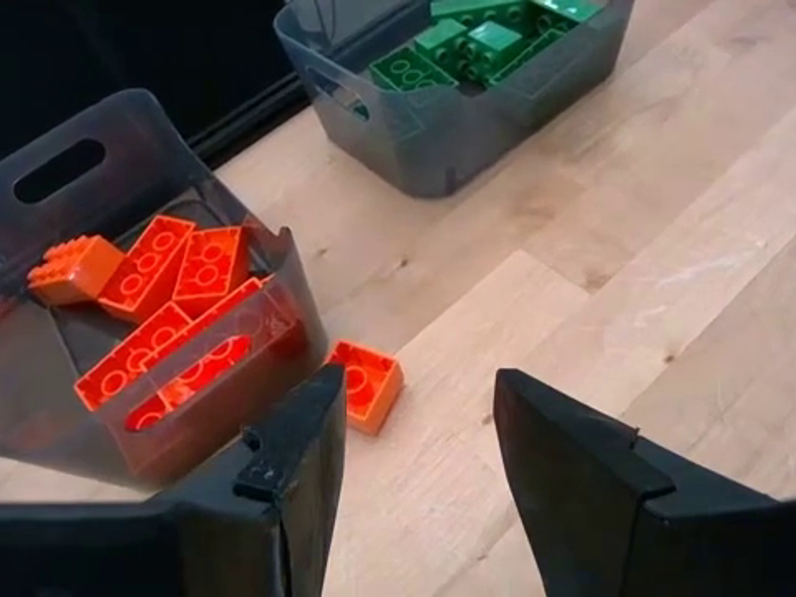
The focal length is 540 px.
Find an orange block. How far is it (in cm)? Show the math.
Location: (140, 287)
Opposite edges: (120, 318), (185, 221)
Size in the image = sqrt((185 - 120)**2 + (318 - 221)**2) = 117 px
True size ~ 6.5 cm
Distance from the camera = focal length * true size / size in the image = 540 * 6.5 / 117 = 30.0 cm
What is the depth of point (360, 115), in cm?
28.8
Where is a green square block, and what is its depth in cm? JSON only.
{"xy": [402, 72], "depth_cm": 34.8}
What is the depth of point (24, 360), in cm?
27.1
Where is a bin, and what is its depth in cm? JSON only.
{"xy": [110, 173], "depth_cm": 33.1}
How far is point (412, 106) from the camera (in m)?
0.259
